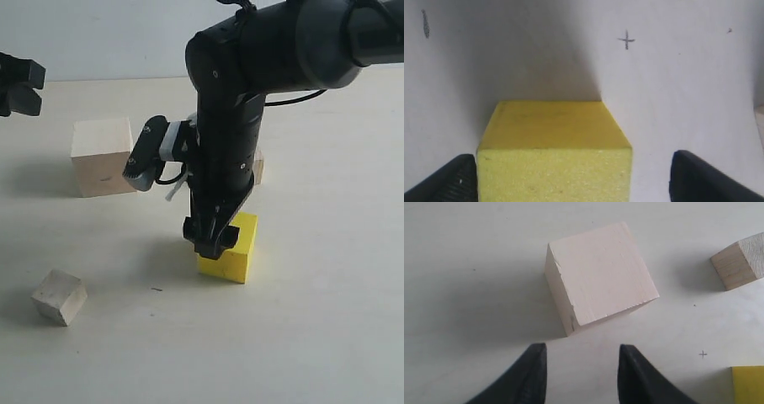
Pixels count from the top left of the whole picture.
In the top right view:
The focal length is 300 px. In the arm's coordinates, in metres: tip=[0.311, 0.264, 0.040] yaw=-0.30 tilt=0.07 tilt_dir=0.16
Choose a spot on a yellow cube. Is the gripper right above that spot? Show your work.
Yellow cube: at (554, 190)
Where the gripper would land: (574, 174)
Error right in the picture ≈ -0.008 m
Error up in the picture ≈ -0.004 m
Picture right, in the arm's axes = (cos(yaw), sin(yaw)) = (cos(-0.30), sin(-0.30)) = (0.955, -0.296)
Picture up, in the arm's axes = (-sin(yaw), cos(yaw)) = (0.296, 0.955)
Move = error right × picture right + error up × picture up = -0.008 × (0.955, -0.296) + (-0.004) × (0.296, 0.955) = (-0.009, -0.001) m
New position = tip + move = (0.311, 0.264) + (-0.009, -0.001) = (0.302, 0.263) m
Distance to move = √((-0.009)² + (-0.001)²) = 0.009 m
Lined up (within 0.02 m)? 0.009 < 0.02, so yes
